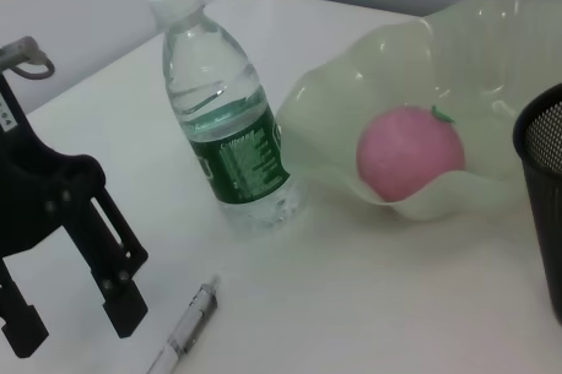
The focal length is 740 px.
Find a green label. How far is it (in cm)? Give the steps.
Position in the image: (244, 166)
Endpoints: (207, 178), (279, 146)
Apparent size = √((279 − 207)² + (178 − 146)²) = 79 px
Physical size ≈ 5.2 cm
Distance from the camera = focal length × physical size / apparent size = 740 × 5.2 / 79 = 48.7 cm
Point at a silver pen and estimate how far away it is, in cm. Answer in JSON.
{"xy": [166, 361], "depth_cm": 44.1}
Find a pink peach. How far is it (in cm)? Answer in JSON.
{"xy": [409, 148], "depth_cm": 43.4}
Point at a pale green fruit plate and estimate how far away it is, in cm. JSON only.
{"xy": [464, 75], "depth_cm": 53.9}
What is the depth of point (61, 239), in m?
0.62
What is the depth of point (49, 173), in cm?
35.8
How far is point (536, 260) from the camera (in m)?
0.40
